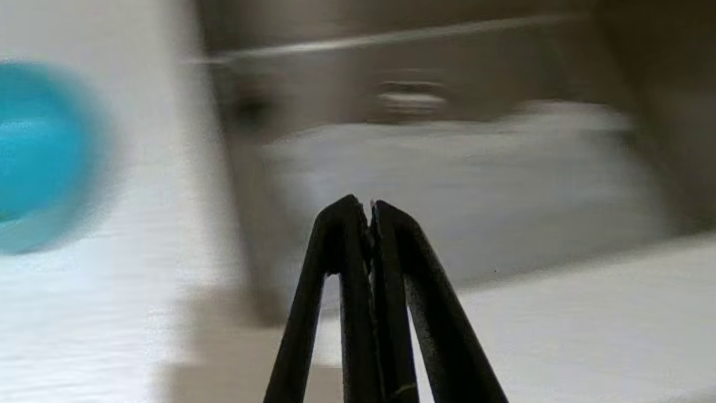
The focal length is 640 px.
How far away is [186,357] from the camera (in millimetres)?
362

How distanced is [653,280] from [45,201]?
15.63 inches

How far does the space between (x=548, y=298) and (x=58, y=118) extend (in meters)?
0.33

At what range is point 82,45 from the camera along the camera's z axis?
0.46 metres

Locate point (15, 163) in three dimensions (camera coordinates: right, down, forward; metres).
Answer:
(-0.217, -0.024, 0.396)

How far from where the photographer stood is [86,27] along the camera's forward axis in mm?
472

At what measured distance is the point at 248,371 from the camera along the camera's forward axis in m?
0.36

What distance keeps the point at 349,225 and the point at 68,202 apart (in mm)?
326

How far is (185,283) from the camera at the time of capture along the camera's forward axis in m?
0.38

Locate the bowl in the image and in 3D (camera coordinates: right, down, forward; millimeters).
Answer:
(1, 151), at (-223, -32, 390)

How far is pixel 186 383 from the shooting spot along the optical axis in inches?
13.95

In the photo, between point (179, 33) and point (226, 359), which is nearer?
point (226, 359)

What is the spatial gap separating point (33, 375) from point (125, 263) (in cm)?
8.2

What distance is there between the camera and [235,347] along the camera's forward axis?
1.214 ft

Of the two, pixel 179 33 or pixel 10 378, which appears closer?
pixel 10 378

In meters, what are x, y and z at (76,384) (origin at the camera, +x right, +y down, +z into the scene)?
(-0.158, 0.102, 0.344)

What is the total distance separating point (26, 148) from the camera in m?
0.40

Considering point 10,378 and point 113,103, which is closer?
point 10,378
